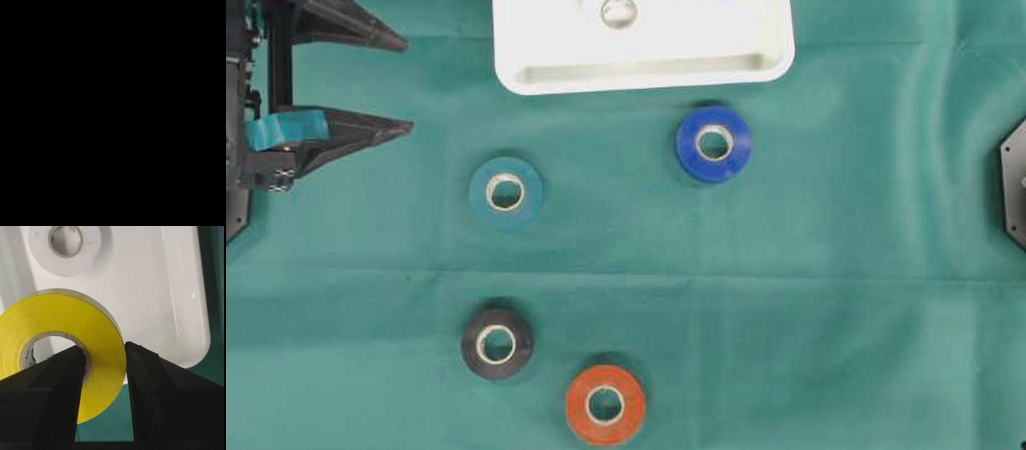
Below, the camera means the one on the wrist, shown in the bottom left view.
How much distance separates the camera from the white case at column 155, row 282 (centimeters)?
36.1 cm
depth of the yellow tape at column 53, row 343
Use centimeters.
35.9 cm
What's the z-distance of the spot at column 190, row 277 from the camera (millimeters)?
337 mm
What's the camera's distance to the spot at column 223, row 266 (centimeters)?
36.5 cm
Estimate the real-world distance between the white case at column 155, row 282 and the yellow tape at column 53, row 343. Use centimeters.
14.1 cm
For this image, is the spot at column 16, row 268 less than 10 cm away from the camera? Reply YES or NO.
NO
